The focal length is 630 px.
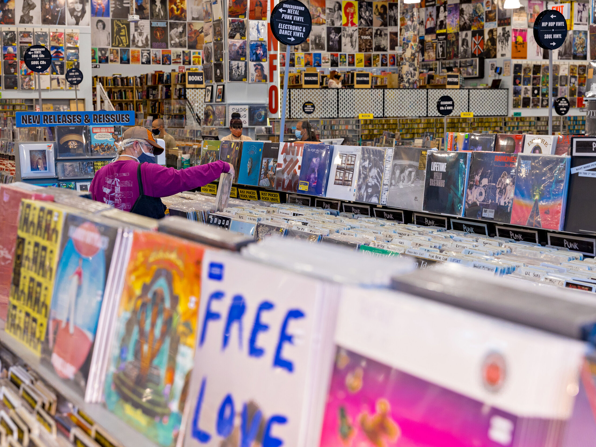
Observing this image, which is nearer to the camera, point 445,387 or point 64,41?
point 445,387

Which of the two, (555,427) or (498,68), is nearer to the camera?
(555,427)

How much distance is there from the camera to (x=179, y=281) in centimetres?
127

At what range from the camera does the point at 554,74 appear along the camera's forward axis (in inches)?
725

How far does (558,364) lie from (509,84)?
17932 mm

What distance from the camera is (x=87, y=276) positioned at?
5.11 ft

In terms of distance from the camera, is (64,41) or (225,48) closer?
(225,48)

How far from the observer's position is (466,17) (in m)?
18.7

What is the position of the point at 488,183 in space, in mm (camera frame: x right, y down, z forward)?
(994, -206, 3266)

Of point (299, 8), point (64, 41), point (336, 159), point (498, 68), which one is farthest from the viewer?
point (498, 68)

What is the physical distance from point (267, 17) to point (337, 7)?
12639 mm

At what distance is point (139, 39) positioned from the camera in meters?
20.4

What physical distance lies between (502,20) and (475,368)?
18.7 meters

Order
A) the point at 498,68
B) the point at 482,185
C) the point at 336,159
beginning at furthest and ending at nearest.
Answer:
the point at 498,68 → the point at 336,159 → the point at 482,185

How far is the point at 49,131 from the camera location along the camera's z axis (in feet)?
20.0

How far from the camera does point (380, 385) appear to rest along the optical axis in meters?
0.89

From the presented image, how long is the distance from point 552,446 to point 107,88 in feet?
65.9

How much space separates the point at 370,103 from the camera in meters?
14.6

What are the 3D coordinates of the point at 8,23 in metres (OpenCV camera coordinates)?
(-6.71, -4.63, 14.64)

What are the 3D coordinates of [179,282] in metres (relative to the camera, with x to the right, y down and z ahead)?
(-0.24, 0.12, 1.27)

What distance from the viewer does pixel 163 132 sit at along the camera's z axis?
9512mm

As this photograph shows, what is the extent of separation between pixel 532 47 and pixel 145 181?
16.4 metres

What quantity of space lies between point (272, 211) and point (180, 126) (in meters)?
9.25
